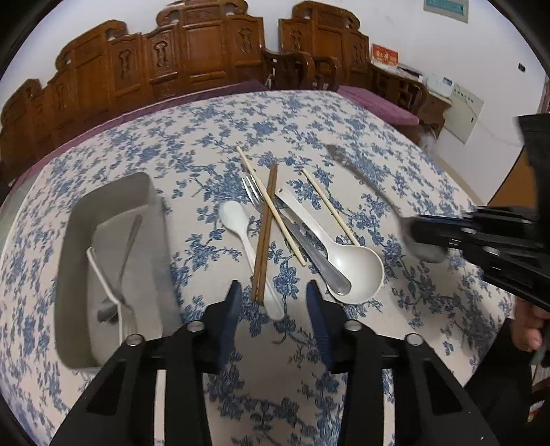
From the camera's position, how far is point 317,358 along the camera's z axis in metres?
0.153

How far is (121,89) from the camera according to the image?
73.0 cm

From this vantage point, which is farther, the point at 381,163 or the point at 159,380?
the point at 381,163

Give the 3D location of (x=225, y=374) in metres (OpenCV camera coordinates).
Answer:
(-0.040, 0.115, 0.141)

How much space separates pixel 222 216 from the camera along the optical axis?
0.226m

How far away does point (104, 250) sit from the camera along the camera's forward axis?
0.198 m

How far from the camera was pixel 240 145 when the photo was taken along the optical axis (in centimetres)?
33.7

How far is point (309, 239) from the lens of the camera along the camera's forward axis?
228 millimetres

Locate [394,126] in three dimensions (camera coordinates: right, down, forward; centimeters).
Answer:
(62.1, -55.3, 86.3)

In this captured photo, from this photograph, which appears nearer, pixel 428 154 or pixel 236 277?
pixel 236 277

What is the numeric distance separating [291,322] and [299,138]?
1.038 ft

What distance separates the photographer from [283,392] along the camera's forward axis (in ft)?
0.440

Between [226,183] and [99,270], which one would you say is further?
[226,183]

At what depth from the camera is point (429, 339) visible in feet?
0.511

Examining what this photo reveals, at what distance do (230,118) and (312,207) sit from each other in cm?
30.9

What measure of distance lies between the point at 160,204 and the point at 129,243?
61 millimetres

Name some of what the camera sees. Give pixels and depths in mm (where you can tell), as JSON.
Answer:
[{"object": "blue-flowered cloth", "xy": [309, 377], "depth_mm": 143}, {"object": "large white spoon", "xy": [354, 270], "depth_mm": 192}, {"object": "metal tray", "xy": [148, 191]}, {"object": "small white spoon", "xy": [237, 222], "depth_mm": 216}, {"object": "metal fork", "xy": [309, 253], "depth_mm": 210}, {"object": "brown chopsticks", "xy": [266, 233], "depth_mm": 221}]

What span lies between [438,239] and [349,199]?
0.162 meters
